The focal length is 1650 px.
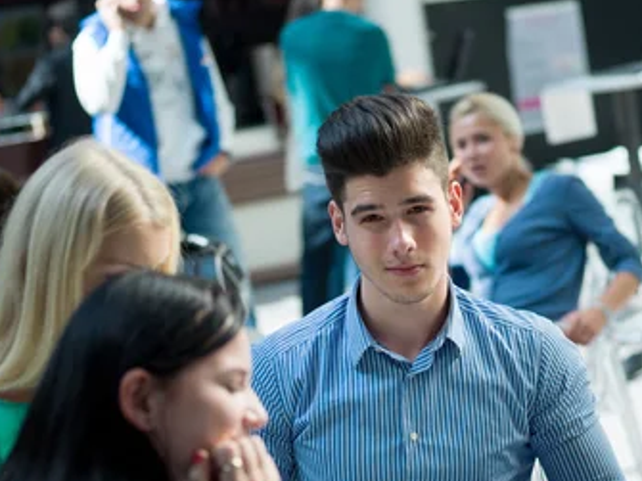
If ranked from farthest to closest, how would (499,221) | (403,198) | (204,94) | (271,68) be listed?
(271,68) → (204,94) → (499,221) → (403,198)

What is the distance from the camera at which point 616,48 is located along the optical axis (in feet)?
36.1

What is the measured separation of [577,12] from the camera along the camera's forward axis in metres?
10.9

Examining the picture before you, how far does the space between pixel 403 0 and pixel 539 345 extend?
8.02m

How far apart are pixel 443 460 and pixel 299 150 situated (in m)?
4.13

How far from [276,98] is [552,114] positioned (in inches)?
107

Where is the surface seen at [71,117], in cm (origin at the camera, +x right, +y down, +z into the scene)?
(-130, -64, 873)

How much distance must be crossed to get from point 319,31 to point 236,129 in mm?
4135

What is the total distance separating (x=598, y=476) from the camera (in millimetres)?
2491

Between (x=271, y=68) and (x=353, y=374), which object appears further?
(x=271, y=68)

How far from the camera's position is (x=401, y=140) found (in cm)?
257

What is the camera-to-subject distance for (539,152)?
1096 cm

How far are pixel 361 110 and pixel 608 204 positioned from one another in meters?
6.28

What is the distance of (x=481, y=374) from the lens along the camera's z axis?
2493mm

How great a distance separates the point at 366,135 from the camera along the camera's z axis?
2.57 metres

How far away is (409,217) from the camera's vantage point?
8.41 ft

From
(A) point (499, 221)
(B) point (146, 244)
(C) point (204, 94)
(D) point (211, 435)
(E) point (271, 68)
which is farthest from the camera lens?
(E) point (271, 68)

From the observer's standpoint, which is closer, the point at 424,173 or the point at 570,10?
the point at 424,173

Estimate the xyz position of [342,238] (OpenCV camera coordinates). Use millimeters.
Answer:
(34, -3, 2666)

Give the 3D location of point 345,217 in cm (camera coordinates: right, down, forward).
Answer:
(4, -4, 263)

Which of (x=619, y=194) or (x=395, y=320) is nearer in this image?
(x=395, y=320)

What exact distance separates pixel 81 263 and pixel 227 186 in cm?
798

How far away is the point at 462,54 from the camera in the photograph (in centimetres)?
935
